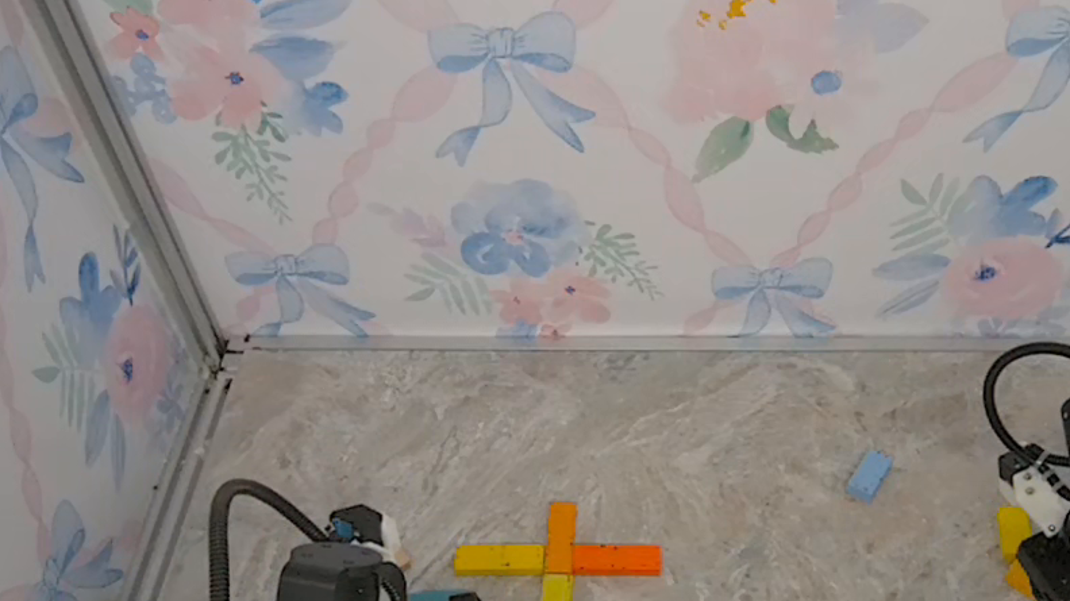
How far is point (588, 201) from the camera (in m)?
1.115
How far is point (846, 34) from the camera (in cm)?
96.3
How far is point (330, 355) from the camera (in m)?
1.218
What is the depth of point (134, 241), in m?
1.088
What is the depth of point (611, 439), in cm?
113.7
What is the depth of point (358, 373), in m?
1.200
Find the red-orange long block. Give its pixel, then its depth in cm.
(588, 558), 102.2 cm
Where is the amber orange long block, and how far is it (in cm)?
(565, 534), 104.8 cm
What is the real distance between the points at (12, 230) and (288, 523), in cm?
43.9
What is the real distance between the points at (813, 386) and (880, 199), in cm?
22.5
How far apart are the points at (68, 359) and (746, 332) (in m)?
0.744
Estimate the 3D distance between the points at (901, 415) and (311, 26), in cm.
74.4
